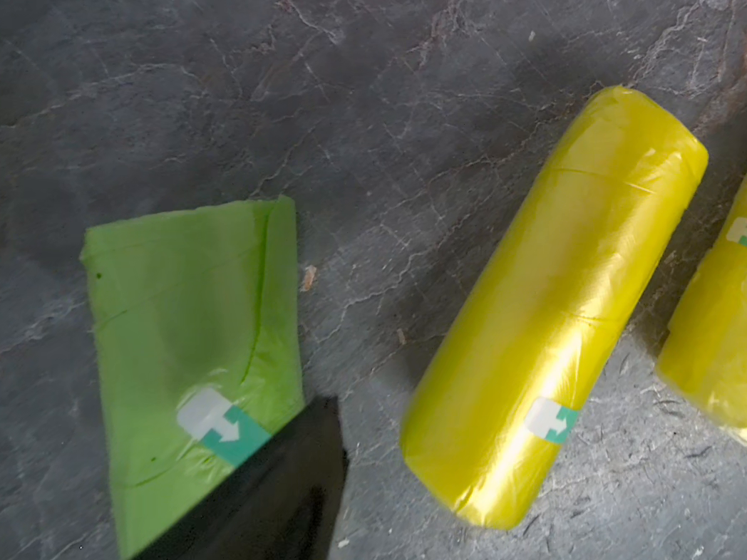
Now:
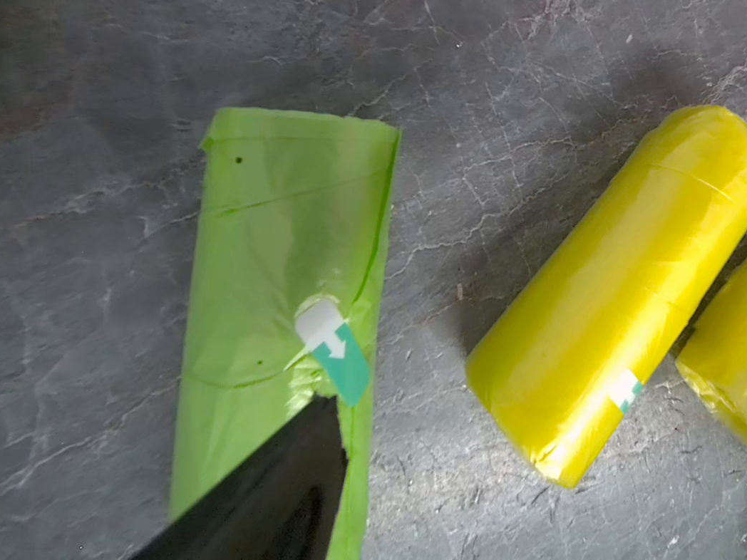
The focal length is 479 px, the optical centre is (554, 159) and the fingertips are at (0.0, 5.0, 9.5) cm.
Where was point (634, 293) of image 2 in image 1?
[546, 317]
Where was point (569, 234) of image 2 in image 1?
[489, 260]
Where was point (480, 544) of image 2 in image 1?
out of view
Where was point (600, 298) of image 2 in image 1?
[510, 328]
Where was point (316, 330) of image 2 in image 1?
[200, 419]
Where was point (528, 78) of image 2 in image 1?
[428, 108]
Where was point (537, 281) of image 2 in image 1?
[458, 319]
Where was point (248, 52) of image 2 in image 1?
[149, 159]
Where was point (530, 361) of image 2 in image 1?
[446, 407]
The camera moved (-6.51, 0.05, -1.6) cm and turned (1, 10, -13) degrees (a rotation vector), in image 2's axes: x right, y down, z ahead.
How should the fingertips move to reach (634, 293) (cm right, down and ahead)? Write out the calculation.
In image 1: (546, 317)
Lens distortion: small
Corrected for the turn = (546, 317) rotated by (-1, -10, 13) degrees = (424, 315)
Disparity in x = 424 − 634 = -210 px
Pixels from centre = 424 − 554 = -130 px
Depth = (focal length × move right − pixels from centre × move ahead) / disparity = (479 × (-6.51) − (-130) × (-1.6)) / (-210) = (-3118.29 − 208) / (-210) = -3326.29 / (-210) = 15.8 cm
Right of the camera ≈ 2.7 cm
Down from the camera ≈ 4.2 cm
From the fingertips = (right, down, depth) − fingertips = (2.7, 4.2, 15.8) − (0.0, 5.0, 9.5) = (2.7, -0.8, 6.3) cm
Is that point where the fingertips would close? no
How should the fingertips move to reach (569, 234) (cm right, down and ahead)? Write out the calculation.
In image 1: (489, 260)
Lens distortion: small
Corrected for the turn = (489, 260) rotated by (-1, -10, 13) degrees = (378, 246)
Disparity in x = 378 − 569 = -191 px
Pixels from centre = 378 − 554 = -176 px
Depth = (focal length × move right − pixels from centre × move ahead) / disparity = (479 × (-6.51) − (-176) × (-1.6)) / (-191) = (-3118.29 − 281.6) / (-191) = -3399.89 / (-191) = 17.8 cm
Right of the camera ≈ 0.5 cm
Down from the camera ≈ 2.6 cm
From the fingertips = (right, down, depth) − fingertips = (0.5, 2.6, 17.8) − (0.0, 5.0, 9.5) = (0.5, -2.4, 8.3) cm
Is that point where the fingertips would close? no
